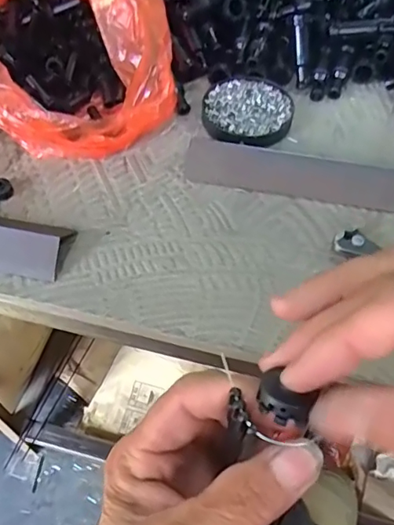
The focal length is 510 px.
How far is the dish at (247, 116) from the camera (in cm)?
48.1
